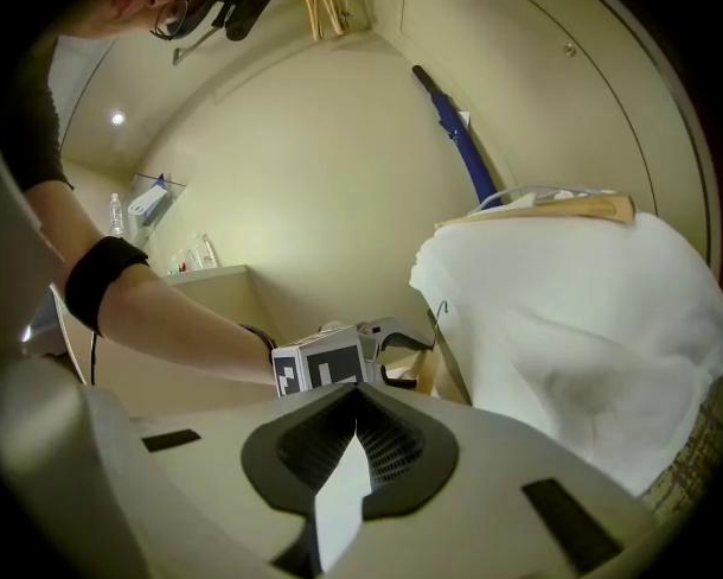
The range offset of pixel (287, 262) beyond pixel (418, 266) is 18 cm.
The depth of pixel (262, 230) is 56 cm.
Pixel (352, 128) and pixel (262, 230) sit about 45 cm from each other.
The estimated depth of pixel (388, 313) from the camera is 58 cm.
